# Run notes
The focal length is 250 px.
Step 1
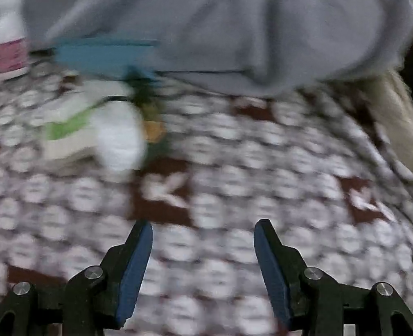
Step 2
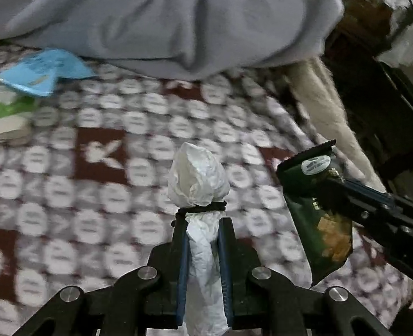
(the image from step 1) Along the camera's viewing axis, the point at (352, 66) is 238 millimetres out.
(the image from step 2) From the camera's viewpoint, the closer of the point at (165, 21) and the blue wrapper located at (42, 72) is the blue wrapper located at (42, 72).
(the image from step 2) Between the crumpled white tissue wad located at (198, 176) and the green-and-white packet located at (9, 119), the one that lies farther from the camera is the green-and-white packet.
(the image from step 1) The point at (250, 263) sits 177 millimetres from the camera.
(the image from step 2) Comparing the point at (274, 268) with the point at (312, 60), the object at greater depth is the point at (312, 60).
